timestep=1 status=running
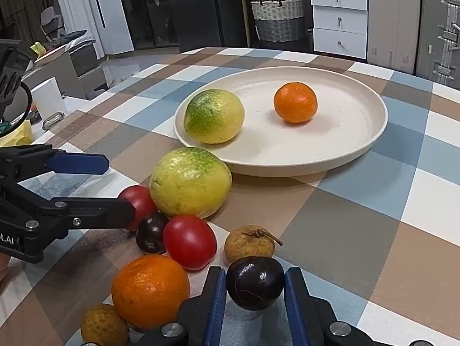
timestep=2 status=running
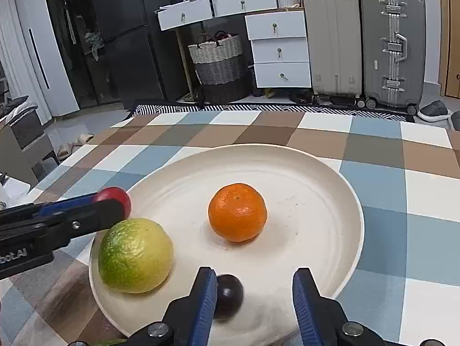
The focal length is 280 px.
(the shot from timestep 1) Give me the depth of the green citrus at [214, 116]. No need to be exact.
The green citrus at [214, 116] lies at roughly 8 inches from the camera.
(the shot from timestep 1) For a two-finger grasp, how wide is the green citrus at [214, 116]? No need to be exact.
For the green citrus at [214, 116], the width is 2 inches.
